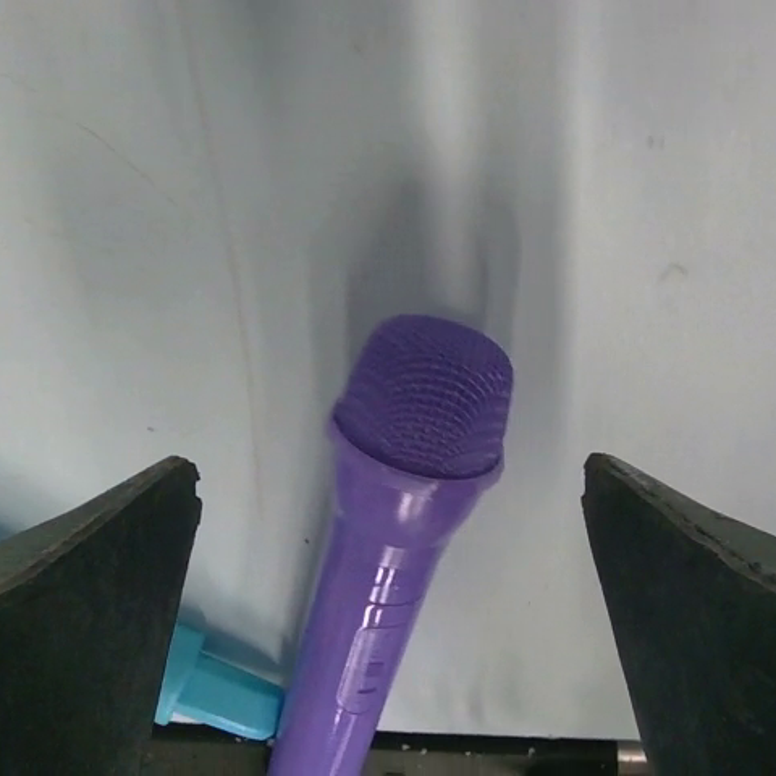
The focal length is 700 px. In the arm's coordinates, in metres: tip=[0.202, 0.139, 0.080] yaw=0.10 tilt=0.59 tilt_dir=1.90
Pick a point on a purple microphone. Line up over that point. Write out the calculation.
Purple microphone: pixel (417, 427)
Spot straight below the gripper: (403, 432)
Error right in the image ≈ 0.004 m
Error up in the image ≈ 0.001 m
Image right, in the arm's axes = (cos(yaw), sin(yaw)) = (cos(0.10), sin(0.10)) = (0.995, 0.100)
Image up, in the arm's axes = (-sin(yaw), cos(yaw)) = (-0.100, 0.995)
Move = error right * image right + error up * image up = 0.004 * (0.995, 0.100) + 0.001 * (-0.100, 0.995) = (0.004, 0.001) m
Target = tip + move = (0.202, 0.139) + (0.004, 0.001) = (0.206, 0.140) m
Distance to move = sqrt(0.004^2 + 0.001^2) = 0.004 m
Lined up before the move (within 0.02 m)? 0.004 < 0.02, so yes
